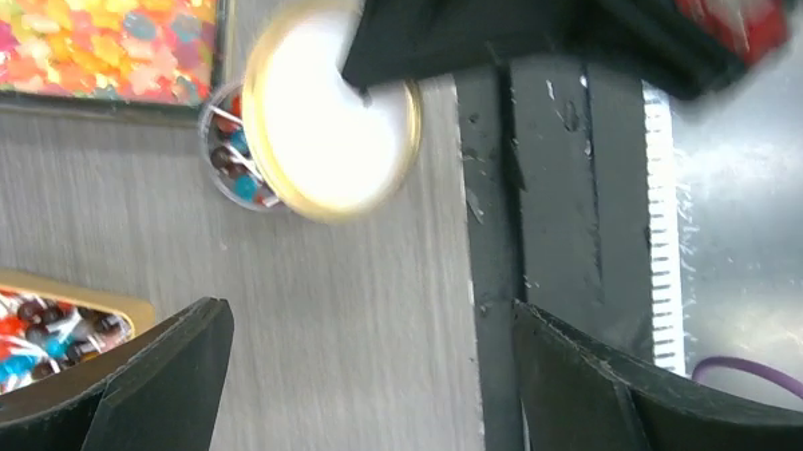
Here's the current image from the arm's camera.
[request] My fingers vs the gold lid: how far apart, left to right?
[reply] 1.4 centimetres left
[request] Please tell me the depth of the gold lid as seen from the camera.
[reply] 20.3 centimetres
